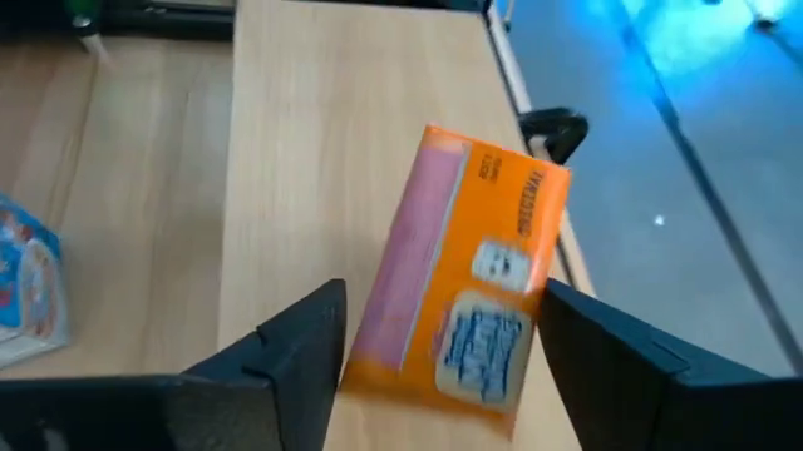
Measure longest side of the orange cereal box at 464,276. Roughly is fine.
About 3 inches
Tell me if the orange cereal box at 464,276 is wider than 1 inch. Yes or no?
Yes
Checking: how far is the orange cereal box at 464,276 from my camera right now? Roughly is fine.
About 4 inches
